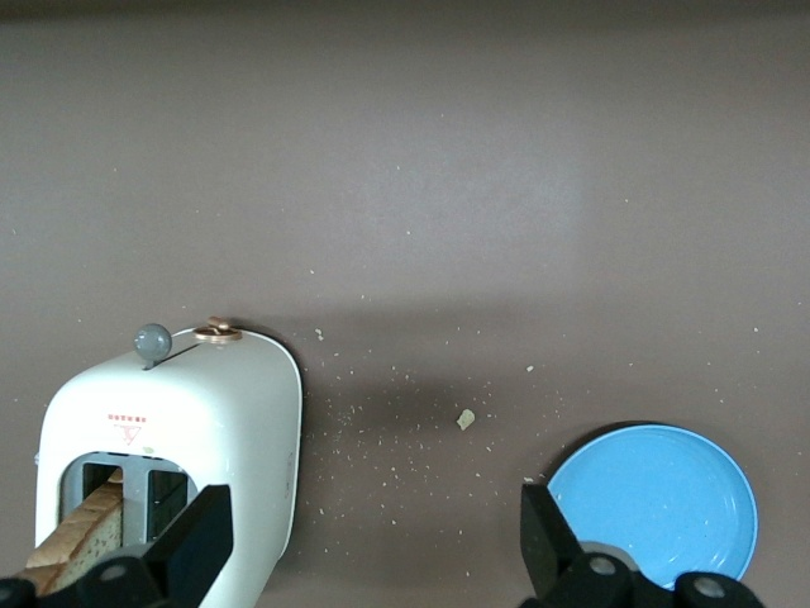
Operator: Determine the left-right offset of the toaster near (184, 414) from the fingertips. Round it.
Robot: 13 centimeters left.
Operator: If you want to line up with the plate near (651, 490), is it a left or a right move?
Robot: It's right for the plate near (651, 490).
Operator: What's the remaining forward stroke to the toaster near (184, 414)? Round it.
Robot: It's 13 centimeters.
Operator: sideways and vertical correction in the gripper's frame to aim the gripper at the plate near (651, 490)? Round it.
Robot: You'd move 24 centimeters right and 13 centimeters down.
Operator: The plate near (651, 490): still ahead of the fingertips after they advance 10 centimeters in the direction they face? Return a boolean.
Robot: True
